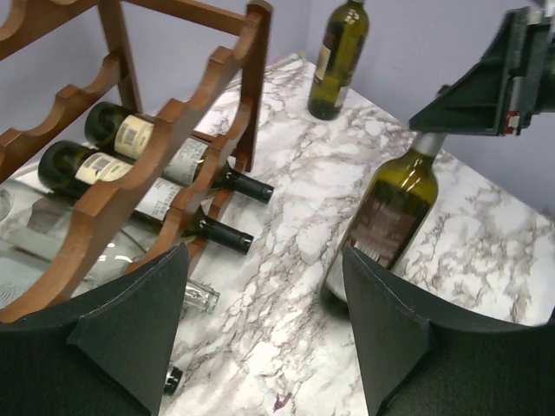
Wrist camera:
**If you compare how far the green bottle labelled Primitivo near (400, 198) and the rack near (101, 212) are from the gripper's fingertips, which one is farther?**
The green bottle labelled Primitivo

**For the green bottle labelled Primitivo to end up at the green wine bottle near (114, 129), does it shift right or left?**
Left

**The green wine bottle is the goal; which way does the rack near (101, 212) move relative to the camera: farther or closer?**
Farther

